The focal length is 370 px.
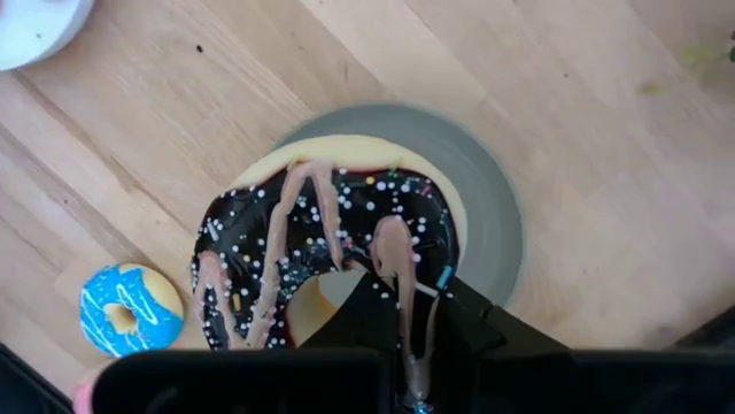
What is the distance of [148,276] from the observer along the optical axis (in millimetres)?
298

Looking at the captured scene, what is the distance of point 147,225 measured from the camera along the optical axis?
30.9cm

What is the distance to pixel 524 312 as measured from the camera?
285 millimetres

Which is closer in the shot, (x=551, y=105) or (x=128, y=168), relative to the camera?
(x=551, y=105)

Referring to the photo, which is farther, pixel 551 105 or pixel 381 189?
pixel 551 105

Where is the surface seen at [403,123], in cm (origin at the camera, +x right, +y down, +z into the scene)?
(2.4, -6.0, 26.0)

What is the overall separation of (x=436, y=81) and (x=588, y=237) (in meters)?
0.155

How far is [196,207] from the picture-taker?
0.983 feet

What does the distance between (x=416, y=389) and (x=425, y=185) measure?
0.048 metres

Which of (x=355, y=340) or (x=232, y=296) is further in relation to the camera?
(x=232, y=296)

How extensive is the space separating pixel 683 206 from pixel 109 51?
0.430m

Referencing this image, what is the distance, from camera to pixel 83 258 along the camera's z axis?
32.5 centimetres

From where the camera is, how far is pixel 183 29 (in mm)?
268

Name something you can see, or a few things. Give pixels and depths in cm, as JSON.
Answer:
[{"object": "brown sprinkled donut", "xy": [327, 246], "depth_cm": 9.7}]

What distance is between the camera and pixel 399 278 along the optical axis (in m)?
0.088

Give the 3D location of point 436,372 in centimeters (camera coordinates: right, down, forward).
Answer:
(1.5, 3.6, 8.1)

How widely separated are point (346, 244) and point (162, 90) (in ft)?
0.850

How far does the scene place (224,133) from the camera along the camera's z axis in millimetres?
282
